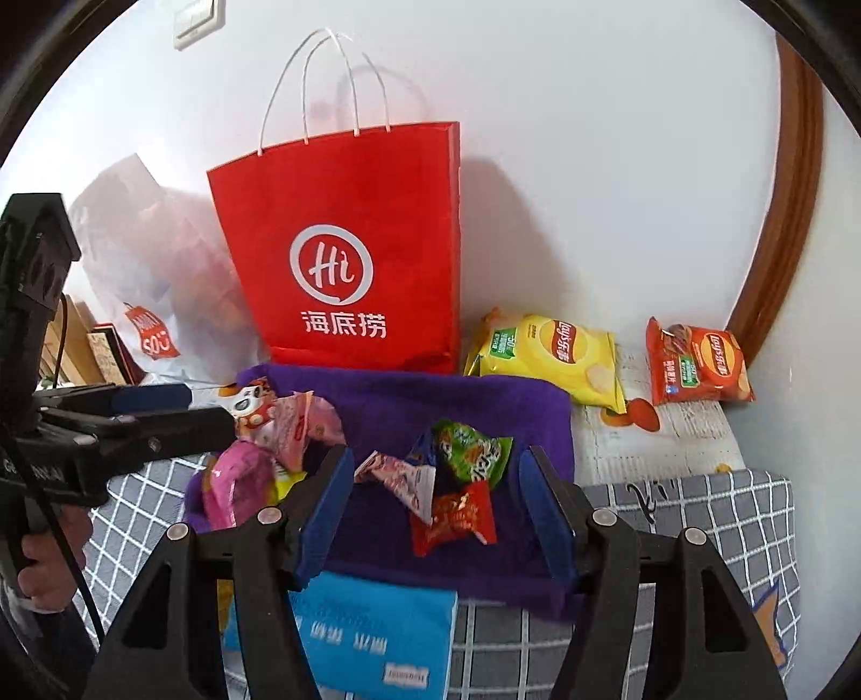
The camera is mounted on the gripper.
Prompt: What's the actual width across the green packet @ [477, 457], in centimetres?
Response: It measures about 4.4 centimetres.

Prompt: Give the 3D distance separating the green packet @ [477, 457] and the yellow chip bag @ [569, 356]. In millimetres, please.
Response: Close to 168 millimetres.

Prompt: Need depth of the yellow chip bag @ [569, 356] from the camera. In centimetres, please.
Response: 35.6 centimetres, roughly.

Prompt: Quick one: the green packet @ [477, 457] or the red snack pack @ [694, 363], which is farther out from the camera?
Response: The red snack pack, I'd say.

